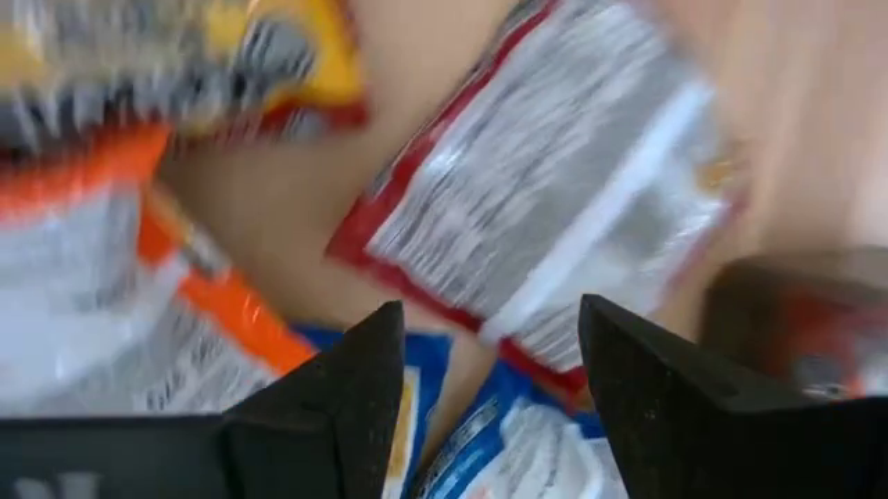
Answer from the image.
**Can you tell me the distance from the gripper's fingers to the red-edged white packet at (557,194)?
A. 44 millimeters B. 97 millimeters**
B

